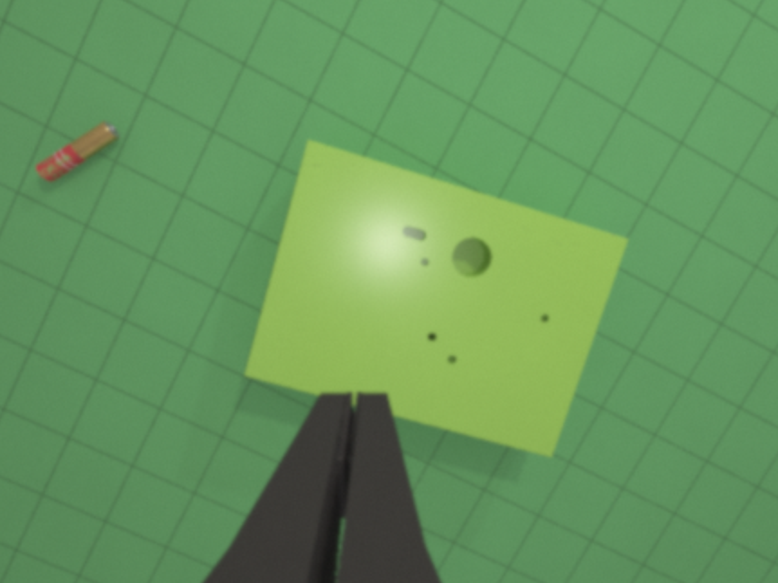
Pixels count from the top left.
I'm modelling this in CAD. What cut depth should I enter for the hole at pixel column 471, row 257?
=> 0.6 inches
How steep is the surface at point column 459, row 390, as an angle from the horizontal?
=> 0°
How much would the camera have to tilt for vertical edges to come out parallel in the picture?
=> 81°
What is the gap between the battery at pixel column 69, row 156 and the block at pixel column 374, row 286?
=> 4.0 inches
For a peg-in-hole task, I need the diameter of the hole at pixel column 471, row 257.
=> 0.8 inches
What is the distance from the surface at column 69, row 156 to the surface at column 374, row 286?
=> 6.9 inches
